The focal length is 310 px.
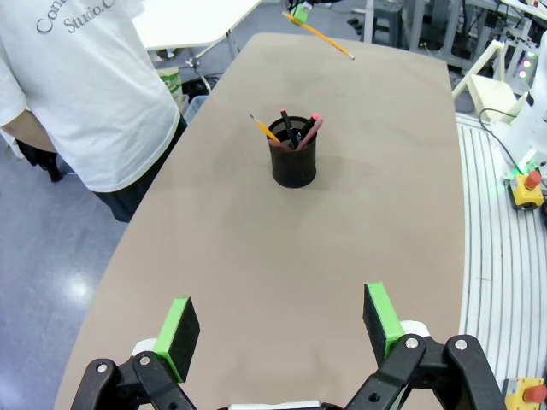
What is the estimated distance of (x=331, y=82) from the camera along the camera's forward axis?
0.71 meters

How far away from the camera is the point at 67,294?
4.831 feet

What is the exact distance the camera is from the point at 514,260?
0.57m

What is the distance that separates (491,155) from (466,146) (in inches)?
3.39

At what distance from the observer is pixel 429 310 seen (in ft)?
1.39

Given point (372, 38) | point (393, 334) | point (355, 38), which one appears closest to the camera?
point (393, 334)

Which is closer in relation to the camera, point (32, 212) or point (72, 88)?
point (72, 88)

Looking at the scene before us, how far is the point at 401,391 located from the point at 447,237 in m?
0.48

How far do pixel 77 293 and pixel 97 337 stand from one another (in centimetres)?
134.4

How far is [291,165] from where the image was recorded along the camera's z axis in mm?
511

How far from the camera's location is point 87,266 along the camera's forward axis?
1553mm

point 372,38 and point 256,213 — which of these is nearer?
point 256,213

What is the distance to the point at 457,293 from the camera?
1.410ft

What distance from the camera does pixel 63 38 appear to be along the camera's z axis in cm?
41.8

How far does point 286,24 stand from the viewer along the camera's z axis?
276.7 cm

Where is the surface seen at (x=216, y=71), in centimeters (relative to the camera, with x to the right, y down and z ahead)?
(-48.9, -116.6, 238.6)

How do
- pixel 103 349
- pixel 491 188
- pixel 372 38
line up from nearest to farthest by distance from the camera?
pixel 103 349 → pixel 491 188 → pixel 372 38

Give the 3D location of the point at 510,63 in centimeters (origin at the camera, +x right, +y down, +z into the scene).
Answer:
(201.3, -126.0, 188.3)

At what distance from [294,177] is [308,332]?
10.24 inches

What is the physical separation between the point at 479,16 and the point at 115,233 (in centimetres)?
305.9

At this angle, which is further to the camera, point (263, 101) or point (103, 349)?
point (263, 101)

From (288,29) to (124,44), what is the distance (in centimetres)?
260.1

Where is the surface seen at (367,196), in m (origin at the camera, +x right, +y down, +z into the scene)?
(0.164, -0.027, 0.539)
